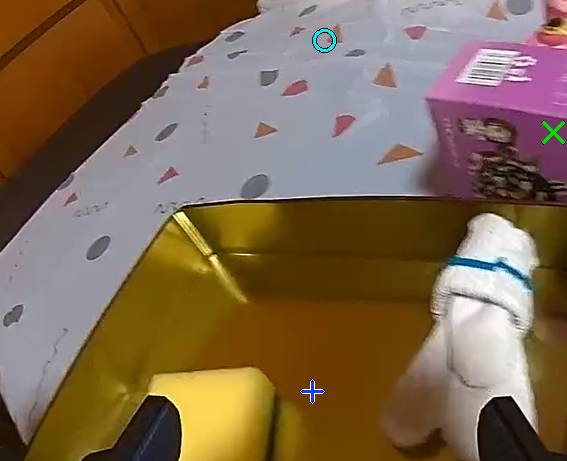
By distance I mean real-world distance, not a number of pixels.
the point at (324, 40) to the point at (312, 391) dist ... 433 mm
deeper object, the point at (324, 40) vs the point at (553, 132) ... the point at (324, 40)
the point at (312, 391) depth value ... 271 mm
